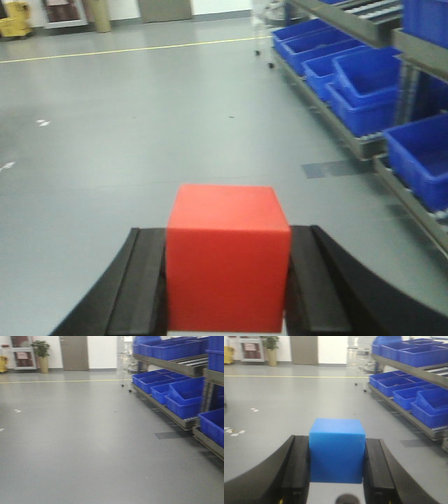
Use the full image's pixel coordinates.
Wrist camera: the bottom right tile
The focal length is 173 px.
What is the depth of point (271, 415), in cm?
229.9
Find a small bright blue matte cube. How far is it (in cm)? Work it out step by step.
Pixel: (336, 449)
Edge pixels: (309, 449), (364, 451)
Size in the image = √((364 − 309)² + (451 − 449)²) = 55 px
True size ≈ 3.5 cm
Depth = focal length × true size / size in the image = 173 × 3.5 / 55 = 11.0 cm
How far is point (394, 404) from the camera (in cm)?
239.3
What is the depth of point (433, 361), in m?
1.756
